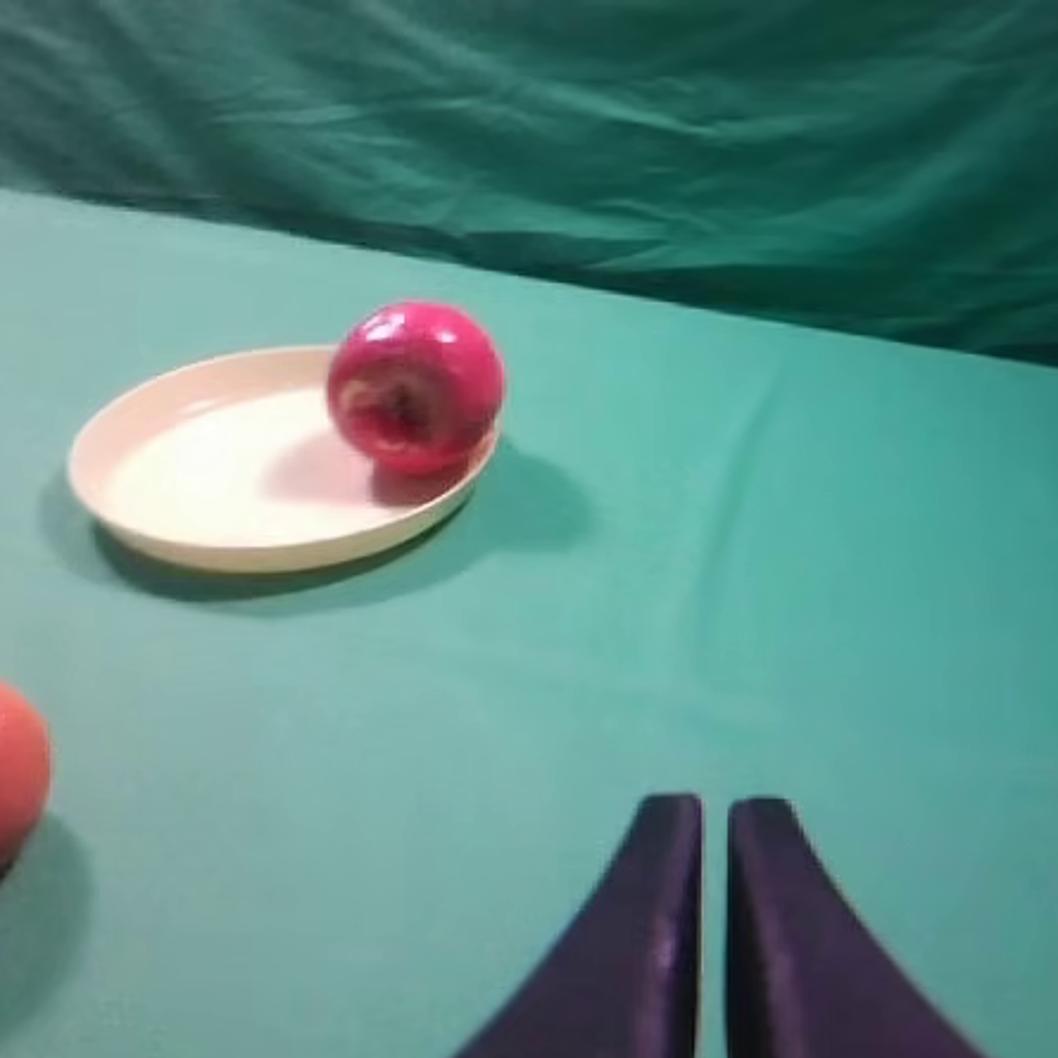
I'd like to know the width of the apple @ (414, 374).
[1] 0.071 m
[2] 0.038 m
[1]
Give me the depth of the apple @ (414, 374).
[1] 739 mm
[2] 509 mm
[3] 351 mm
[2]
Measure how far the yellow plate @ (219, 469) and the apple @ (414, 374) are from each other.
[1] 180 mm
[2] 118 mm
[2]
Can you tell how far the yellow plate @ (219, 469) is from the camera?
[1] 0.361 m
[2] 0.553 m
[2]
